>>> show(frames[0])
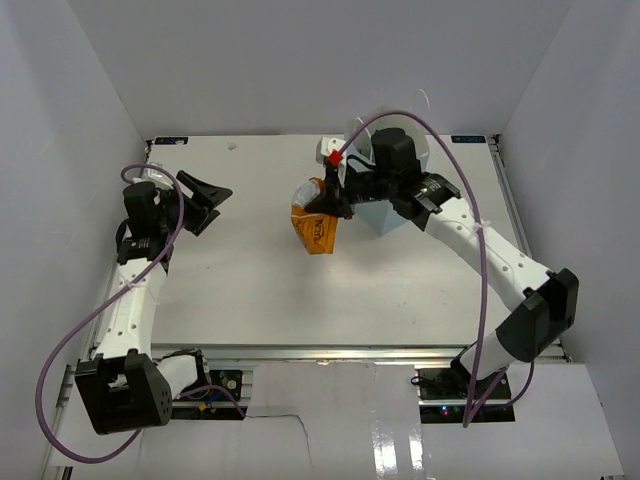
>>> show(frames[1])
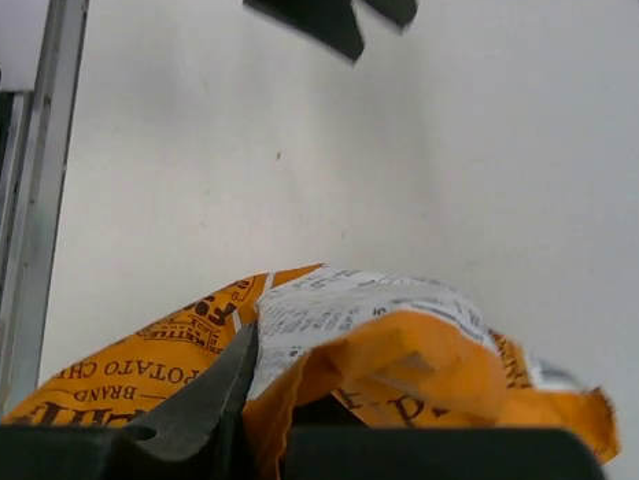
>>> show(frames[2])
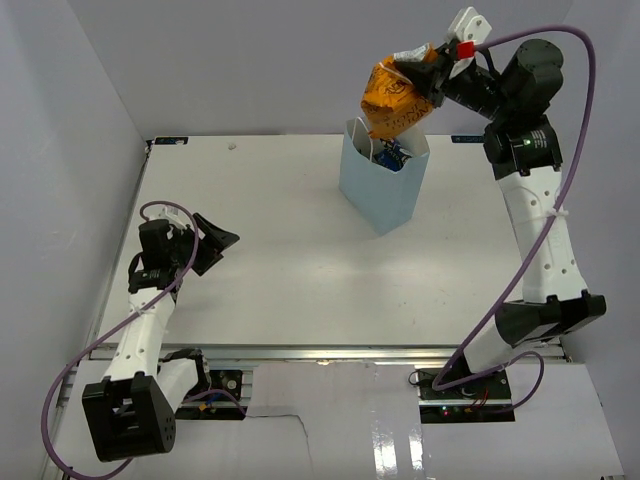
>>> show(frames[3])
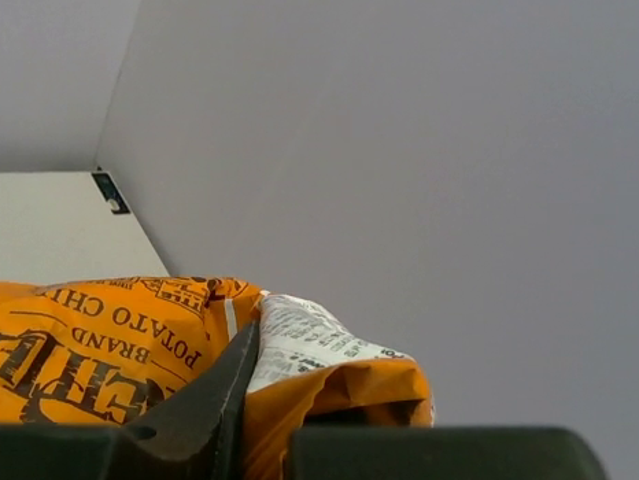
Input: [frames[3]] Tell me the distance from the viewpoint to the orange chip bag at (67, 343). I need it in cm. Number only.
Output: 13.6
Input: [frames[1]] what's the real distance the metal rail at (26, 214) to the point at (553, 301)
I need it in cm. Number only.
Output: 49.9
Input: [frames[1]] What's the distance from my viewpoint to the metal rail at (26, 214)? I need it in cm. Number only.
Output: 49.7
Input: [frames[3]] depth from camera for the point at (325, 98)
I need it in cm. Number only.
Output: 64.3
